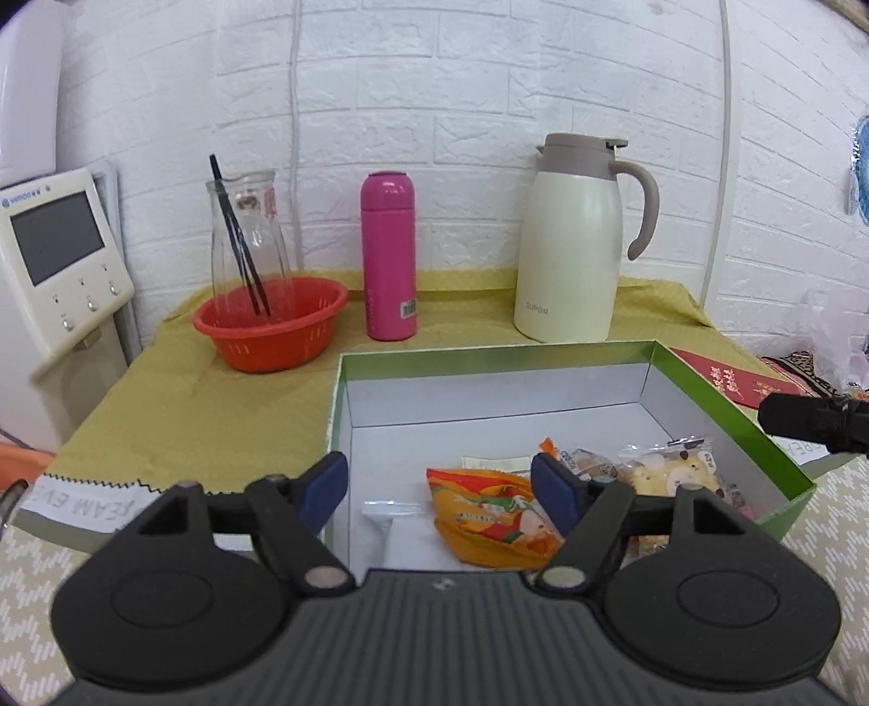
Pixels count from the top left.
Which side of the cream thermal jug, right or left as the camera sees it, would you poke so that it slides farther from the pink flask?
left
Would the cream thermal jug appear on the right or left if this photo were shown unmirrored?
right
